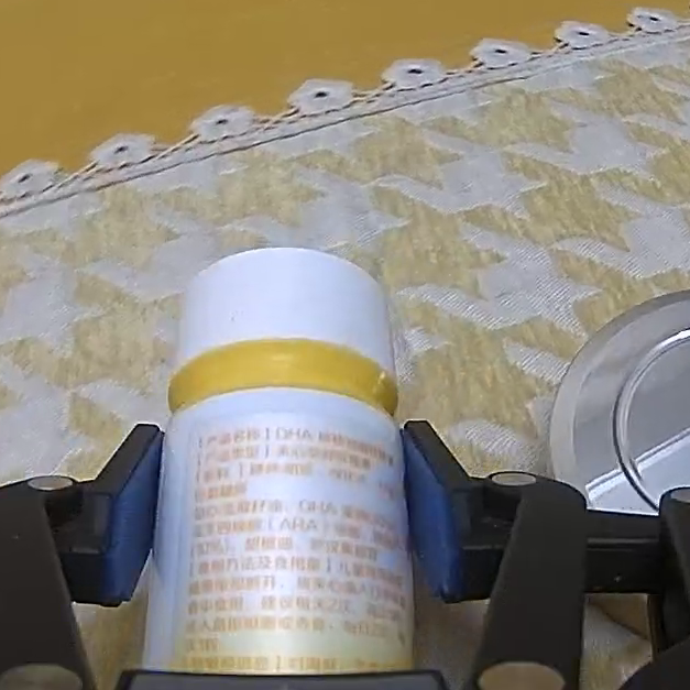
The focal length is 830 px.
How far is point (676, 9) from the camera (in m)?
0.30
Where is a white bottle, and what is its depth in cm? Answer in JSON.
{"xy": [280, 518], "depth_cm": 11.4}
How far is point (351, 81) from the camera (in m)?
0.29
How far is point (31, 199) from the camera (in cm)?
26.4
